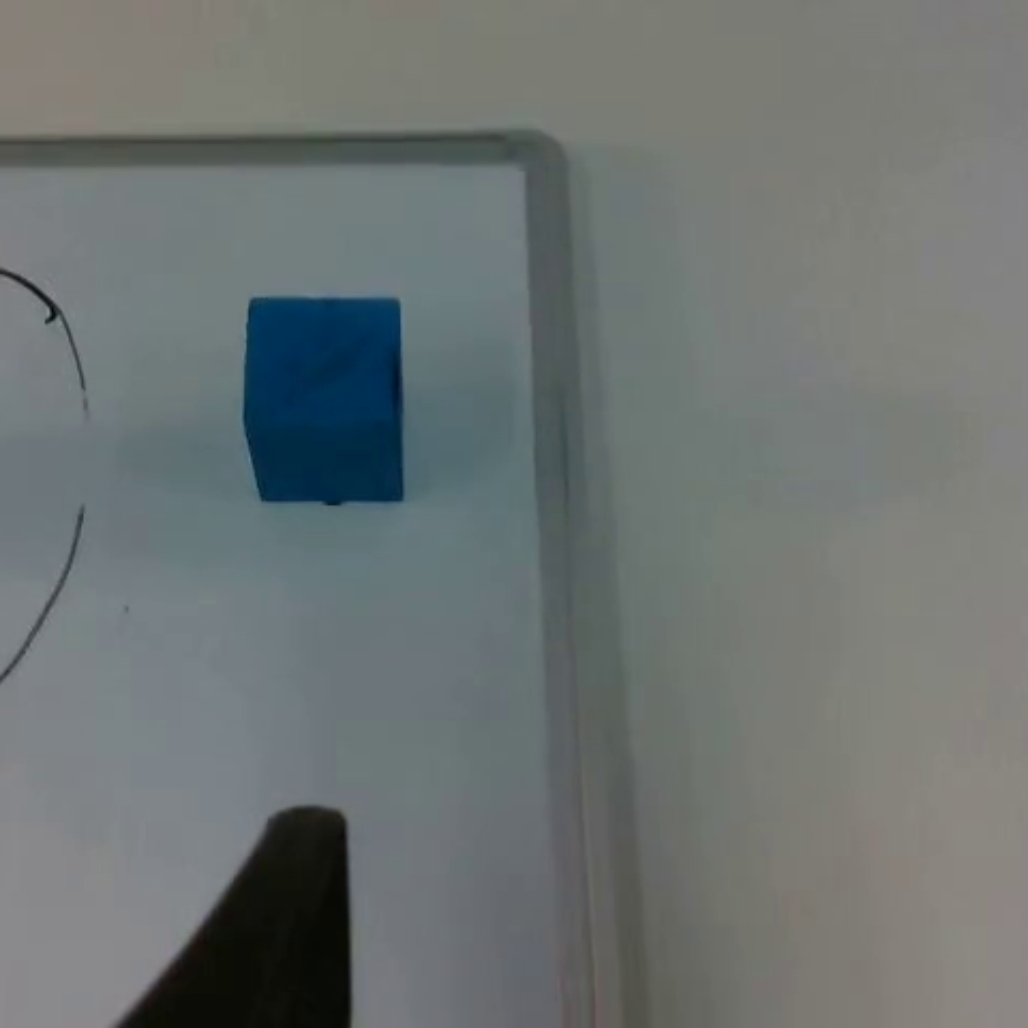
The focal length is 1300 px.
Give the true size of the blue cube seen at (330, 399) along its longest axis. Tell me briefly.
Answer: Around 0.068m long.
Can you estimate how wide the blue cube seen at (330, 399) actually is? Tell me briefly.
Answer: Probably around 0.048m.
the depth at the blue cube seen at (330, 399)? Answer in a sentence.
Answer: The camera is 0.398m from the blue cube seen at (330, 399).
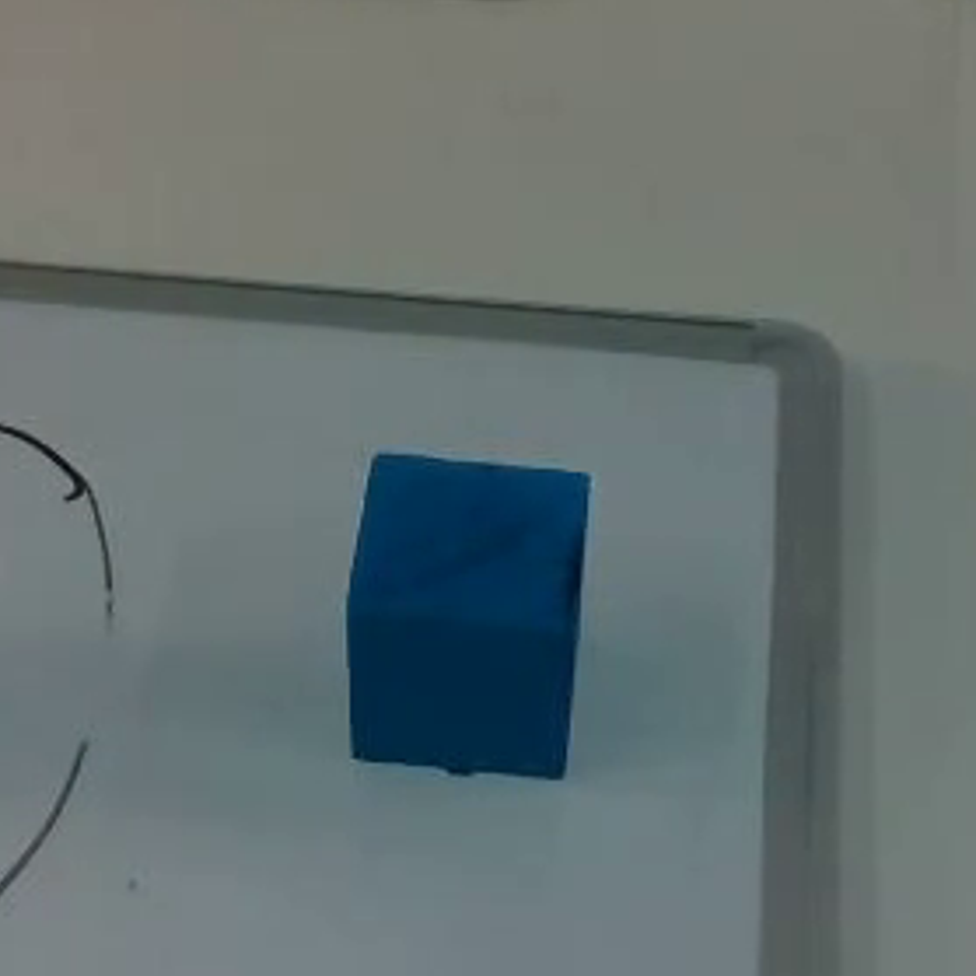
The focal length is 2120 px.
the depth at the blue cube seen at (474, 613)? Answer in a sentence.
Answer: The camera is 0.442m from the blue cube seen at (474, 613).
